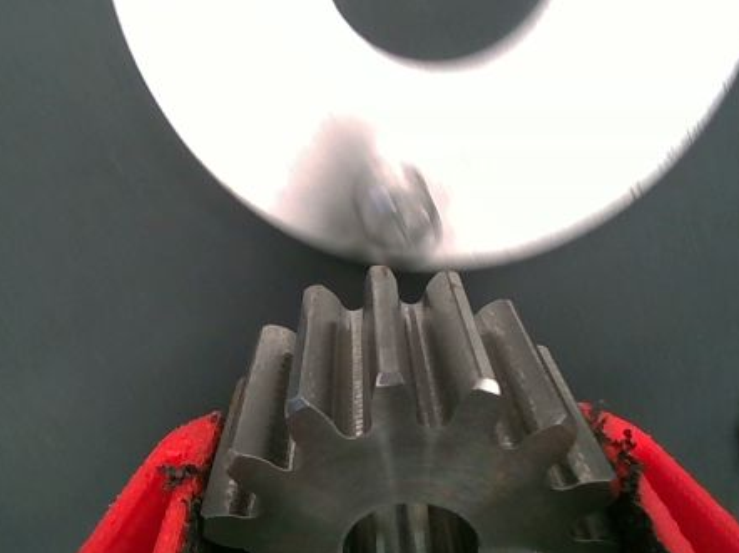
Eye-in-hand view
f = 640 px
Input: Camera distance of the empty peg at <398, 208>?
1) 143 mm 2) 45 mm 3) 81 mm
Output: 1)
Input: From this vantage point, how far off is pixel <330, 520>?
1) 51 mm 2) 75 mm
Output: 2)
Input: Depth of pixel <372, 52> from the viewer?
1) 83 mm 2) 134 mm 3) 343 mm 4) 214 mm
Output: 2)
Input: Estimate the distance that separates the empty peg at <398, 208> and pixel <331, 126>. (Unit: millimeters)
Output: 23 mm
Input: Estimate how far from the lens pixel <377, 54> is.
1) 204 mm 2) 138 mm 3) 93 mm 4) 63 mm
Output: 2)
